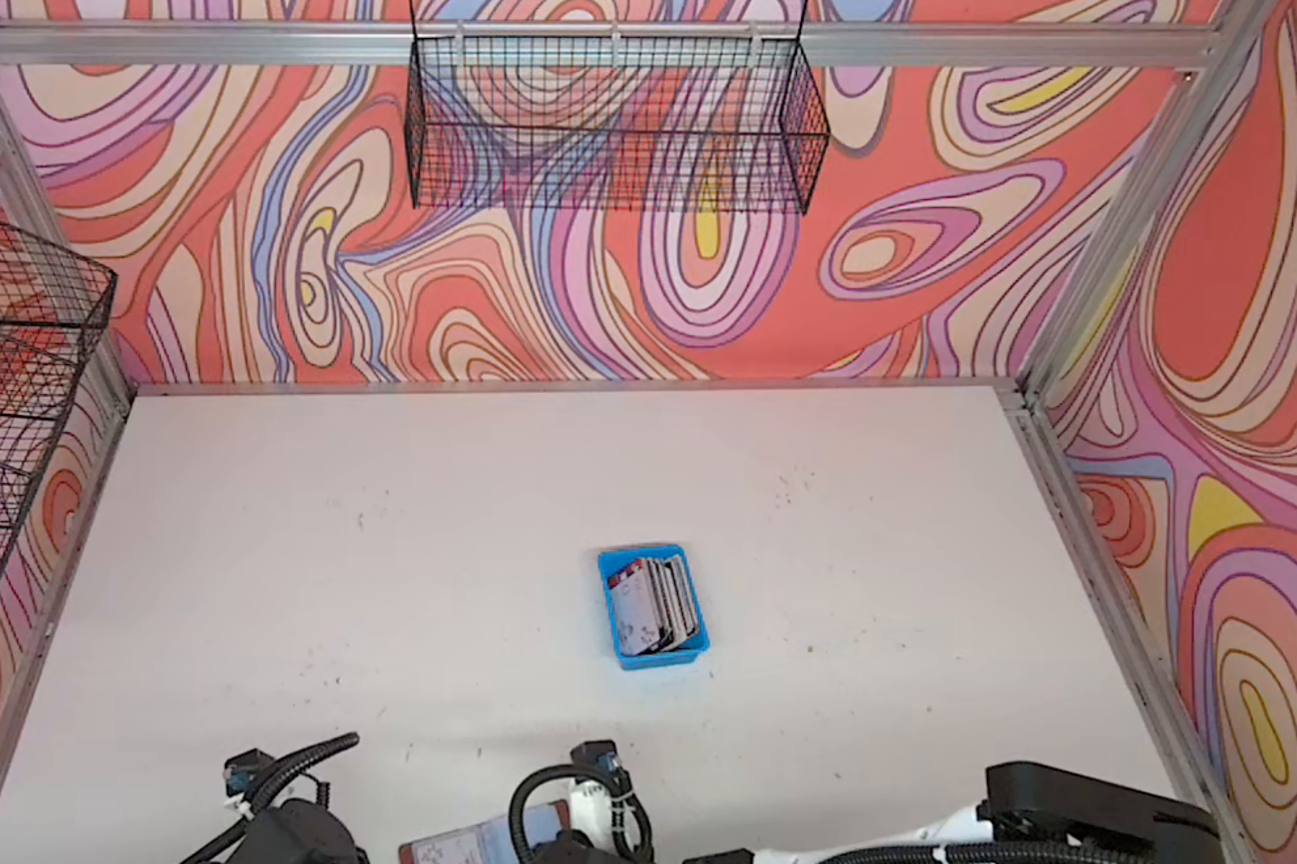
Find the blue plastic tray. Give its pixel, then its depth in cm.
(656, 605), 98.4 cm
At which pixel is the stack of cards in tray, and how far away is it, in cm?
(656, 612), 97.6 cm
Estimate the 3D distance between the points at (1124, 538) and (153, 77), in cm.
117.7
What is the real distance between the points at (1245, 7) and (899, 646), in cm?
68.6
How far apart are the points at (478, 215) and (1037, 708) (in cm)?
79.2
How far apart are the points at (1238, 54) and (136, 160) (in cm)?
111.7
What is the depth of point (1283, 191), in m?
0.869
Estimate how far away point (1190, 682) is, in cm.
99.4
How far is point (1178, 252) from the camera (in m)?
1.040
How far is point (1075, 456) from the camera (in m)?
1.222
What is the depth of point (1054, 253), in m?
1.149
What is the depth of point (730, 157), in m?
1.062
